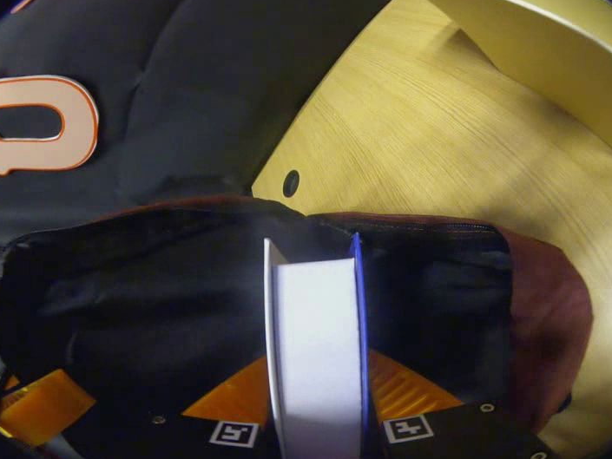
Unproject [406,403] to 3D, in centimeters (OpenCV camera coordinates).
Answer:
(3.7, 7.2, 7.8)

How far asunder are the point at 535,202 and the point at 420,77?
225 millimetres

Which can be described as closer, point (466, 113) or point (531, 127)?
point (531, 127)

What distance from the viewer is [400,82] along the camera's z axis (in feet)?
1.01

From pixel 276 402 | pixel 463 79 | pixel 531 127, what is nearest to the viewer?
pixel 276 402

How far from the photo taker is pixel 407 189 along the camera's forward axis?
287mm

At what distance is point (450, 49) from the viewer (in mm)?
239

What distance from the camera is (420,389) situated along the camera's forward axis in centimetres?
8.6

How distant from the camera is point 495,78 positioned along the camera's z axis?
0.639ft

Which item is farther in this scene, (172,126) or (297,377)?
(172,126)

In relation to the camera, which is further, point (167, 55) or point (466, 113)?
point (167, 55)

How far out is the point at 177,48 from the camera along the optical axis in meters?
0.29

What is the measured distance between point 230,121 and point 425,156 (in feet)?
1.16

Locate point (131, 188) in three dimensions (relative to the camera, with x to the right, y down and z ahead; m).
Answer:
(-0.384, -0.103, 0.523)

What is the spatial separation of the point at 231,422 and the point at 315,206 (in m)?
0.38

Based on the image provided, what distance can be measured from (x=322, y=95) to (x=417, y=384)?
505mm

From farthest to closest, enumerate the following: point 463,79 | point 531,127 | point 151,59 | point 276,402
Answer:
1. point 151,59
2. point 463,79
3. point 531,127
4. point 276,402

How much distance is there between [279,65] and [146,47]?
22.4 centimetres

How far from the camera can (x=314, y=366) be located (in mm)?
90

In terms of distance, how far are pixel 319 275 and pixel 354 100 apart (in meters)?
0.38

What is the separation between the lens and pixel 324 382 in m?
0.09

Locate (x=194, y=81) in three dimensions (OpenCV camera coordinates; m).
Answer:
(-0.177, -0.267, 0.358)

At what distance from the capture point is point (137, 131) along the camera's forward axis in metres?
0.40
